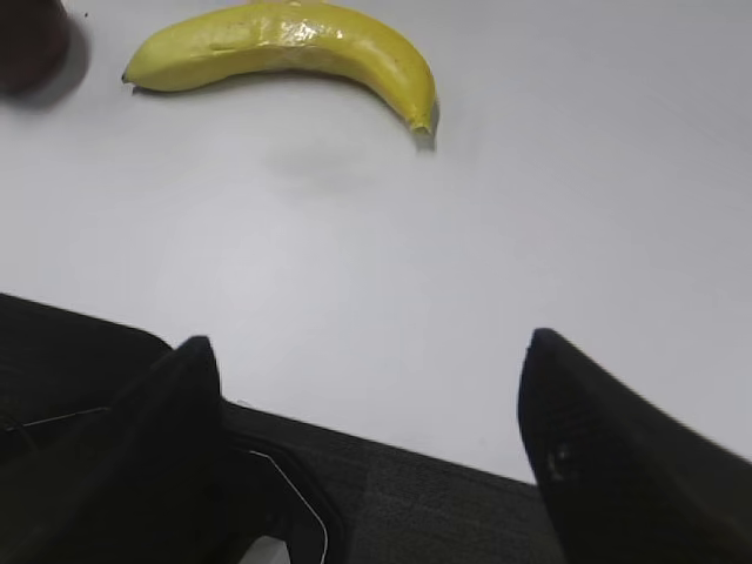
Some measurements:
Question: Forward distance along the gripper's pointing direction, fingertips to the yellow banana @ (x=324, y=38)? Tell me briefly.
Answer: Around 23.2 centimetres to go.

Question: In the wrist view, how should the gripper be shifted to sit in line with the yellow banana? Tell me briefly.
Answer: About 2.1 centimetres to the left and 5.3 centimetres up.

